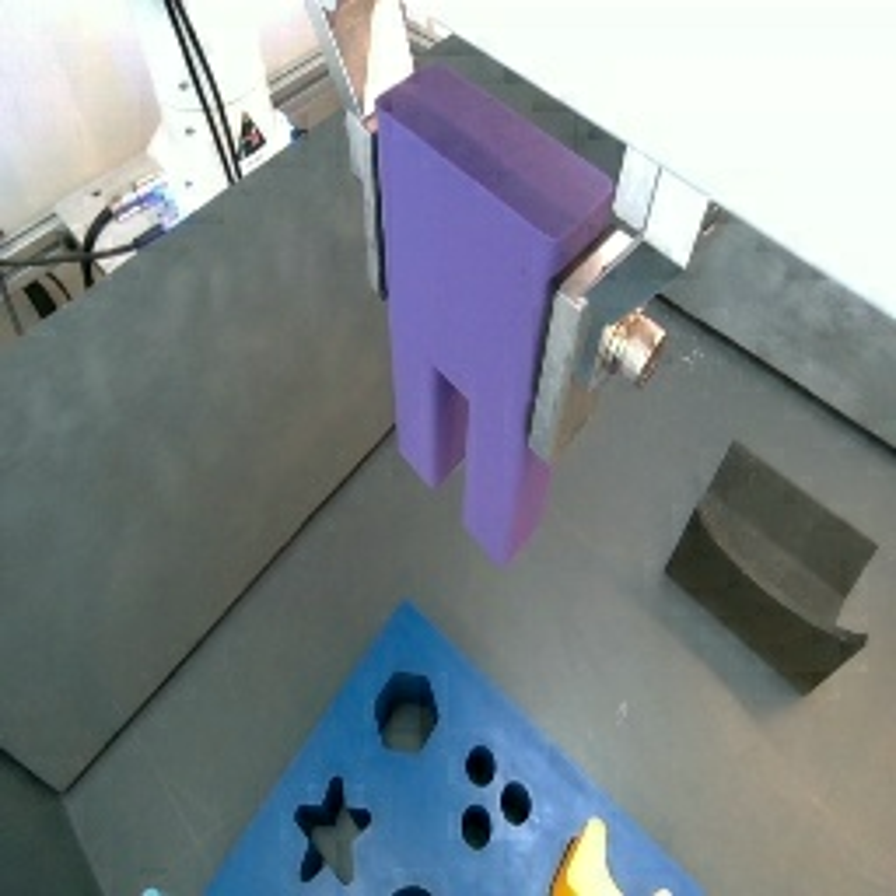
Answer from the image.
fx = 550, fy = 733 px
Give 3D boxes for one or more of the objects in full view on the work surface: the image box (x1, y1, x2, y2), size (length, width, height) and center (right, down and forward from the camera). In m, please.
black curved block: [668, 444, 875, 693]; [0.118, 0.111, 0.065]; [0.258, 0.062, 0.434] m

